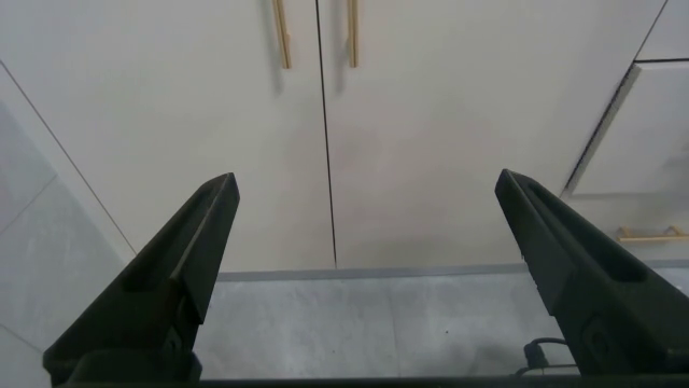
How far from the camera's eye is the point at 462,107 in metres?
0.467

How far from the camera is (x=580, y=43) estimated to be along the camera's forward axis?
41.4 cm

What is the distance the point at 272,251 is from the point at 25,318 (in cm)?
35.6

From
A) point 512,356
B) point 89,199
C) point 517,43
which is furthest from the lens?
point 512,356

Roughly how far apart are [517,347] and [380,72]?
0.579 m

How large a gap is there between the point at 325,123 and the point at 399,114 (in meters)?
0.100

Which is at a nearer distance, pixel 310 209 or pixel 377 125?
pixel 377 125

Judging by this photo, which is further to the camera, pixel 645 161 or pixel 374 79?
pixel 645 161

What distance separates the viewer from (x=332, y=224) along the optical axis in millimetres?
616

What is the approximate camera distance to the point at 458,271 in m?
0.782

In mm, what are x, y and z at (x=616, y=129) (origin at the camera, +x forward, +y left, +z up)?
(496, -389, 96)

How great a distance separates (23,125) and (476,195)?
0.659 m

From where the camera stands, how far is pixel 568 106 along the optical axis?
1.550 feet

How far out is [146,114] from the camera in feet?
1.495

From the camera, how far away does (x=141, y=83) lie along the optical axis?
0.427 metres

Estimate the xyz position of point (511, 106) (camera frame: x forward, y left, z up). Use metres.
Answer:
(0.469, -0.225, 0.122)

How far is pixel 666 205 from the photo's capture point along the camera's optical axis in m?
0.607

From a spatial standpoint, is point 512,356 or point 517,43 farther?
point 512,356

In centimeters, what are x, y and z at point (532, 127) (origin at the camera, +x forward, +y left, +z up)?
(49.3, -26.6, 9.8)

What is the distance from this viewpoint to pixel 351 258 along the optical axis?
68.4cm

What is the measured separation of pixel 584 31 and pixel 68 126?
65.2 cm

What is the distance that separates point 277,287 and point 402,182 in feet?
1.286

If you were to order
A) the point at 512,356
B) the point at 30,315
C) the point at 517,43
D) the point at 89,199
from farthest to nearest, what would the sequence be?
the point at 512,356 > the point at 89,199 > the point at 30,315 > the point at 517,43
